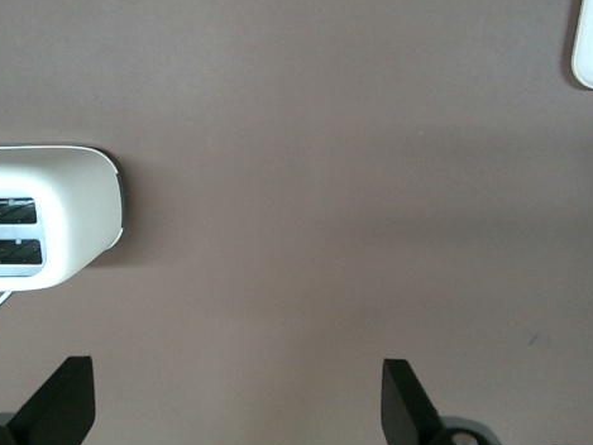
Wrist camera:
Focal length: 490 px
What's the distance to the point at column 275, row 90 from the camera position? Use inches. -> 22.8 inches
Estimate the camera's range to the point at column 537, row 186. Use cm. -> 61.1 centimeters
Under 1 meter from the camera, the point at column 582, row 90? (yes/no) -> Yes
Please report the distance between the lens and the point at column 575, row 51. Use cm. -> 56.7 centimeters
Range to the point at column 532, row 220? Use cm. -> 62.2 centimeters
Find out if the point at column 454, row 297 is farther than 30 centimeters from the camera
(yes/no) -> Yes
